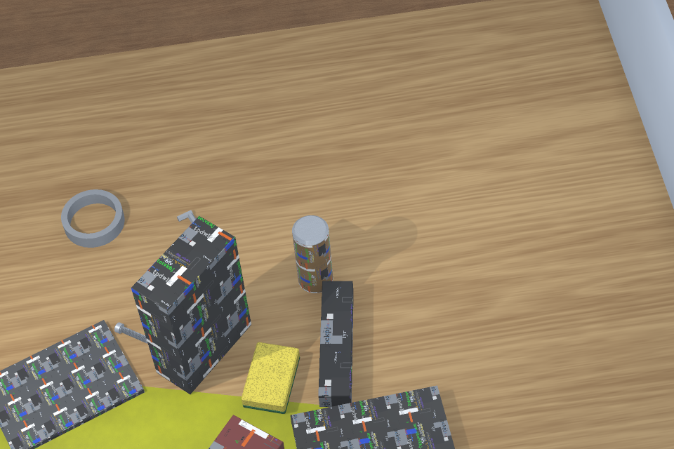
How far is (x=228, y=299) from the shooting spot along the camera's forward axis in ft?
6.508

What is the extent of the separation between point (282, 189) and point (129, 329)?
0.342 meters

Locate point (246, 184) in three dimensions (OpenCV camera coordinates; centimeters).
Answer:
(-14.5, -6.5, 225.0)

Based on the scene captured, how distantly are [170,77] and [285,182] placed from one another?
30.7 cm

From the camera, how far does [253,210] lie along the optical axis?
7.275 ft

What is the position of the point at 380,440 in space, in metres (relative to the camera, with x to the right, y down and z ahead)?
(0.060, 0.299, 1.947)

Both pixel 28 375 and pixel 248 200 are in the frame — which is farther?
pixel 248 200

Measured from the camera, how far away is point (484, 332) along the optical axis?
206.6cm

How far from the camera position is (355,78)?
7.776ft

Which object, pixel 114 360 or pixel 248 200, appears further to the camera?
pixel 248 200

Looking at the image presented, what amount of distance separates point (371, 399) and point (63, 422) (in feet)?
1.439

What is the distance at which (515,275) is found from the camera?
212.2 centimetres

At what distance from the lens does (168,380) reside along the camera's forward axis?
2040 millimetres

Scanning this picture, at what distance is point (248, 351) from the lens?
81.37 inches

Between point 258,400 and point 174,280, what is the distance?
0.770 feet

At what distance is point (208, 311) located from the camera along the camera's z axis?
1.949 metres
